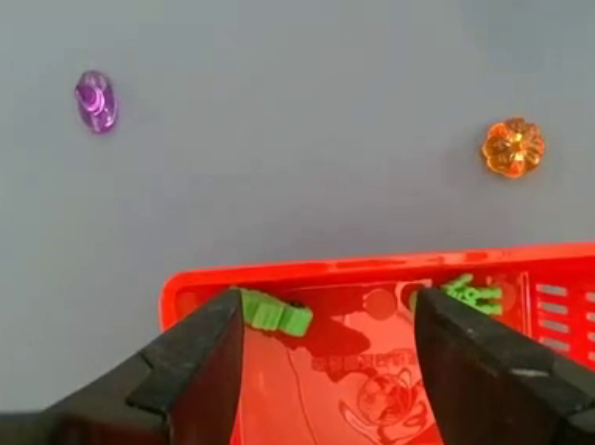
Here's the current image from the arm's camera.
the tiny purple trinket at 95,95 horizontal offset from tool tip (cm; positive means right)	-8.5
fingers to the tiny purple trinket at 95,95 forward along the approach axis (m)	0.105
